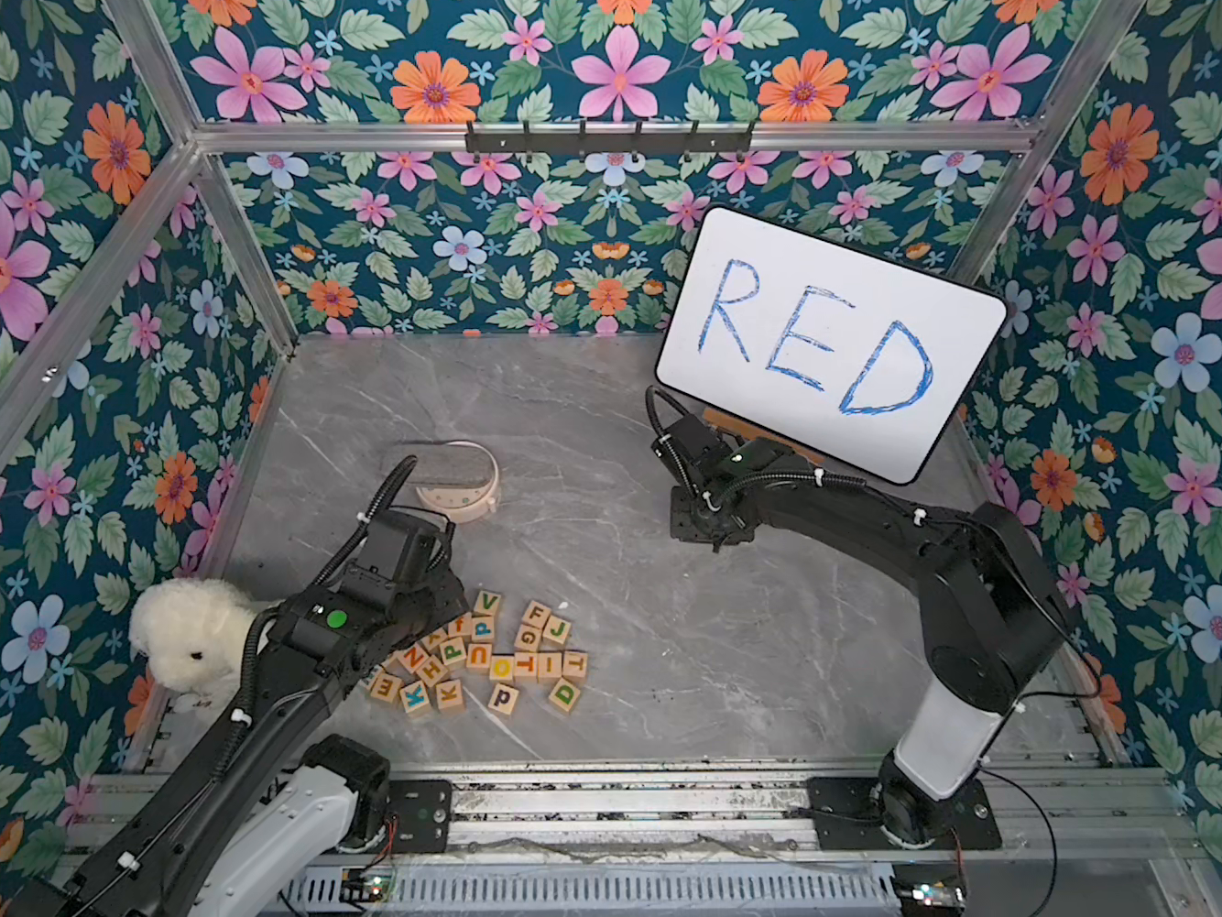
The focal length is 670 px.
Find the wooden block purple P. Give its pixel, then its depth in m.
(503, 700), 0.810 m
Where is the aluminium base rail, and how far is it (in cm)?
(544, 813), 76.5 cm
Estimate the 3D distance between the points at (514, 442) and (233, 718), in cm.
64.4
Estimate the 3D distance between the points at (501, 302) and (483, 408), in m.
0.205
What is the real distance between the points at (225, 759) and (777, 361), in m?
0.821
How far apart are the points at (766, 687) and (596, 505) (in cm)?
33.5
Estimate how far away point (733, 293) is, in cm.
98.1
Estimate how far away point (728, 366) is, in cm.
102.1
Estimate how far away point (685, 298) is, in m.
1.021
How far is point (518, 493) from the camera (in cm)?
102.6
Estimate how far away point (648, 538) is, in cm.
97.7
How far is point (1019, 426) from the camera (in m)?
1.033
